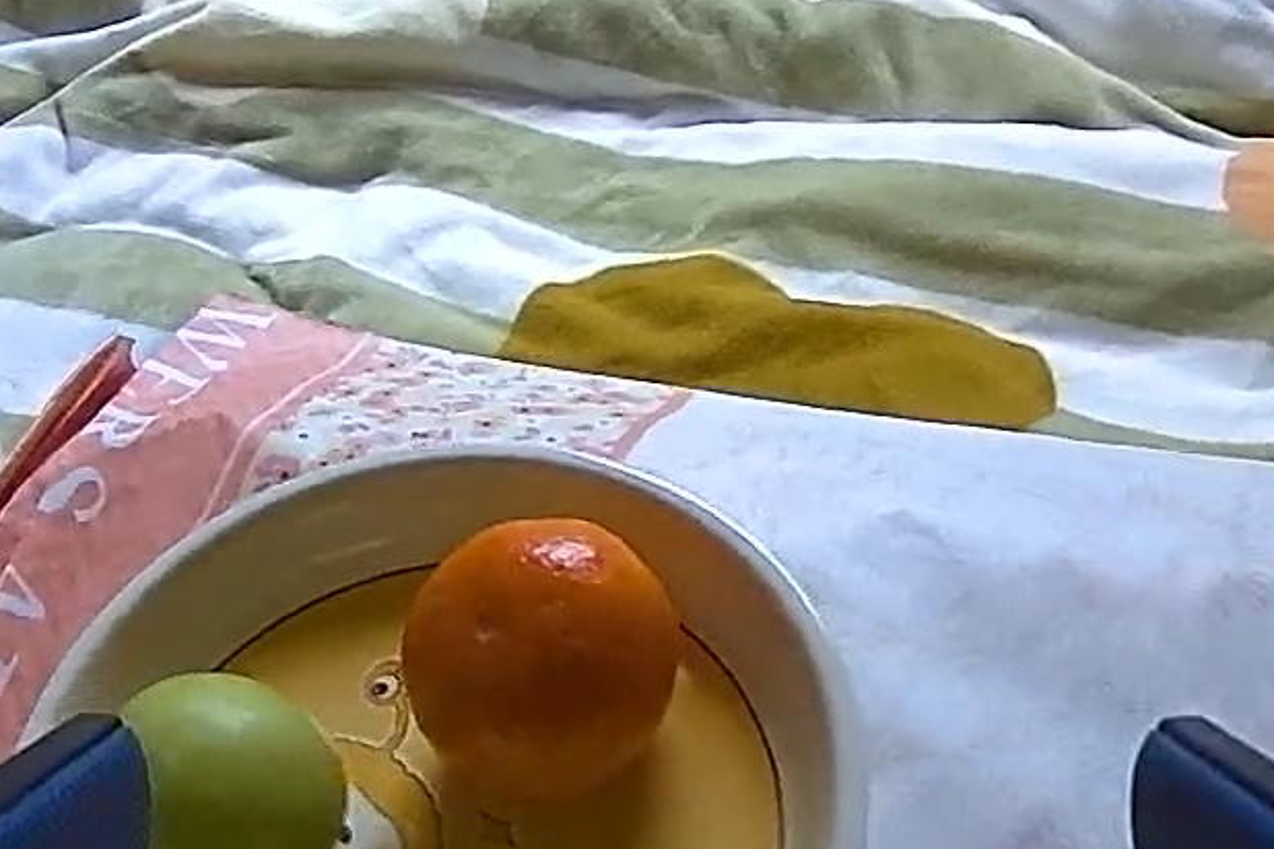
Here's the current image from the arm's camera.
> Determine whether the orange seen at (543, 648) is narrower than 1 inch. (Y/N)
N.
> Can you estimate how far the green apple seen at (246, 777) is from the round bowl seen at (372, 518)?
Around 9.2 centimeters.
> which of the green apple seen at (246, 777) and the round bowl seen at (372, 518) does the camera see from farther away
The round bowl.
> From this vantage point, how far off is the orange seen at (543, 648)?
Around 31.9 centimeters.
